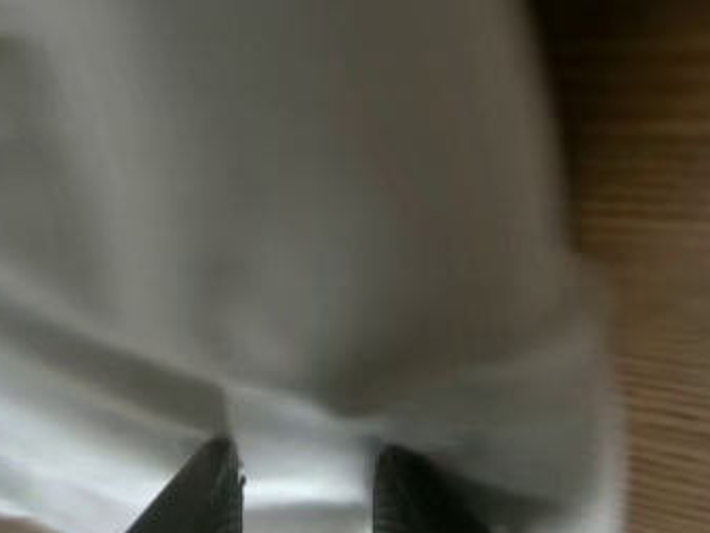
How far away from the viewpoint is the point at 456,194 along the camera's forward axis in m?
0.088

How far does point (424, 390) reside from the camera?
0.355ft

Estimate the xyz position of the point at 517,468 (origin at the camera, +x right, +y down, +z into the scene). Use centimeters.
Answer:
(2.5, 3.2, 11.2)

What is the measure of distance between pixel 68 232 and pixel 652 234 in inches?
3.76

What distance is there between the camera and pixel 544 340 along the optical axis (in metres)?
0.097

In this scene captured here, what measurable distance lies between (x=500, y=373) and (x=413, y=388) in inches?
0.55

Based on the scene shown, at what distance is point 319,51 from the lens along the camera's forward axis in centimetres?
8.4

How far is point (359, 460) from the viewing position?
12.4cm

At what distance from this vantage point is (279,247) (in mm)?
104

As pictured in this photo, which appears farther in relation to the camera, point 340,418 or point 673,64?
point 340,418

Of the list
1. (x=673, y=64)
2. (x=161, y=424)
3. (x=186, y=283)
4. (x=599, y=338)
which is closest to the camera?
(x=673, y=64)

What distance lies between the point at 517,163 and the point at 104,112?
0.204 ft

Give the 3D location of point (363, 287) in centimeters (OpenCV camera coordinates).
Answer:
(0.1, 0.3, 10.2)

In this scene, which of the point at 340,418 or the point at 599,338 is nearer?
the point at 599,338

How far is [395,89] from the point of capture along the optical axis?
83 mm

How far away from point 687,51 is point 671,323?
3.5 centimetres

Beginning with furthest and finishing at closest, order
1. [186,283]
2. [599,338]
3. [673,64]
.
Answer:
[186,283] → [599,338] → [673,64]

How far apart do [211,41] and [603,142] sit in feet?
0.166

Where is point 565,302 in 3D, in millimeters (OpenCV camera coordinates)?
(28, 5, 93)

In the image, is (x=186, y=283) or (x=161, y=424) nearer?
(x=186, y=283)

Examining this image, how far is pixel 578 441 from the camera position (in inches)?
4.17

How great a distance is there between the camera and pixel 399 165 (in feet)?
0.291
